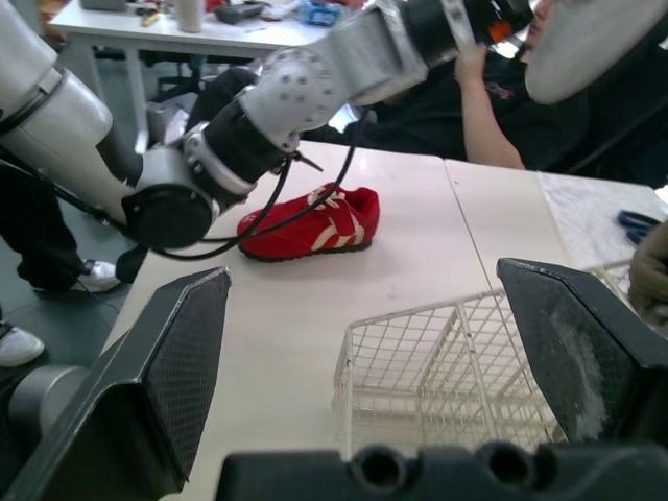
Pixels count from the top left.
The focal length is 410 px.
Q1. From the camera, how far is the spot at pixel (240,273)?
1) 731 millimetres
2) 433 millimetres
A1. 2) 433 millimetres

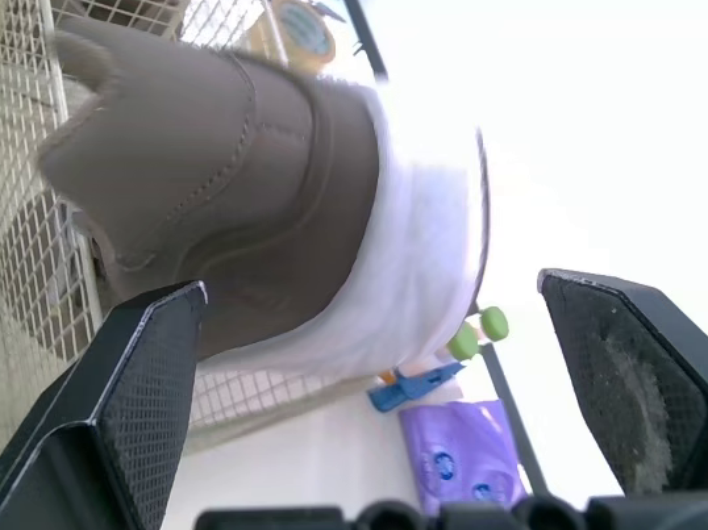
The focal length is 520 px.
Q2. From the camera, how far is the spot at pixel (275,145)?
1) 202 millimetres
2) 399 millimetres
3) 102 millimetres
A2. 3) 102 millimetres

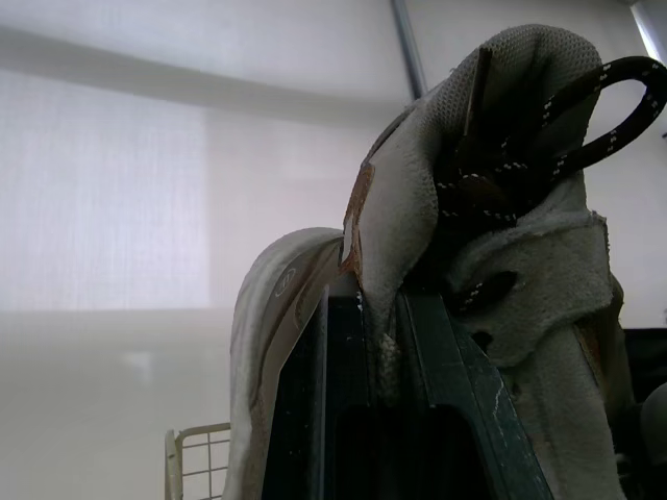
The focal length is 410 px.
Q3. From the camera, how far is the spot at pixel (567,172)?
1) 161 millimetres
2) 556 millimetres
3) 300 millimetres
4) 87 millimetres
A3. 4) 87 millimetres

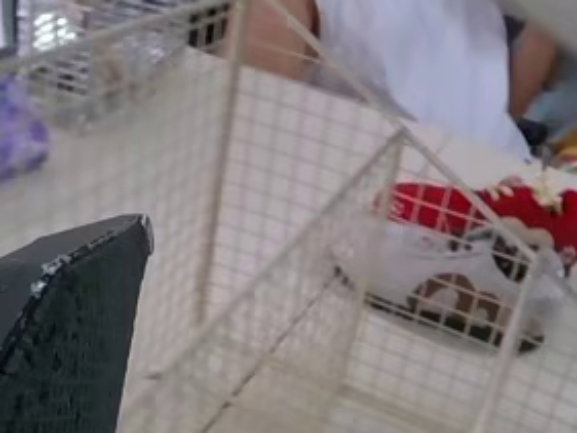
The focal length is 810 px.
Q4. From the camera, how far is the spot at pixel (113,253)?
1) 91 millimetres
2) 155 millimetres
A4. 1) 91 millimetres

